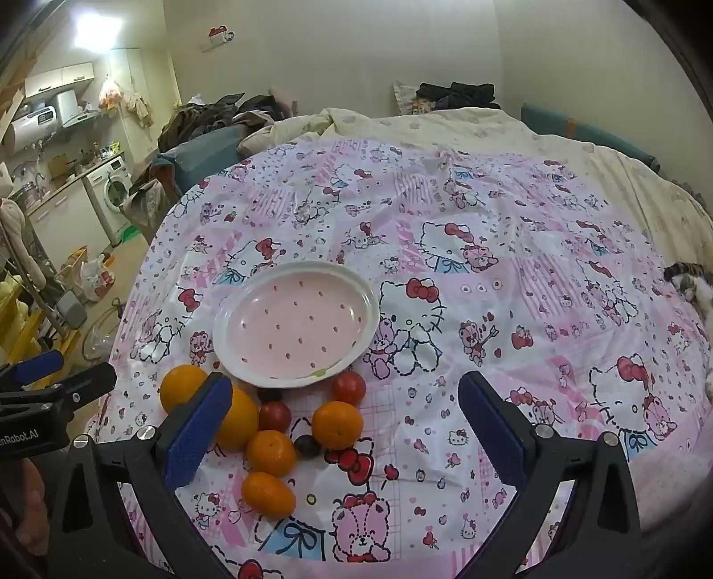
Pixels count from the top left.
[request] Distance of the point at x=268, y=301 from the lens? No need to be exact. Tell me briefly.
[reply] Around 14 inches.
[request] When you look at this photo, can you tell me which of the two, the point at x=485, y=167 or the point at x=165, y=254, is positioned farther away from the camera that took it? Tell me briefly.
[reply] I think the point at x=485, y=167.
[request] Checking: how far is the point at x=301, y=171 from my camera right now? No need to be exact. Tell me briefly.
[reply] That's 26 inches.
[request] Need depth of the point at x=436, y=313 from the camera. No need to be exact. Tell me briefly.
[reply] It's 12 inches away.
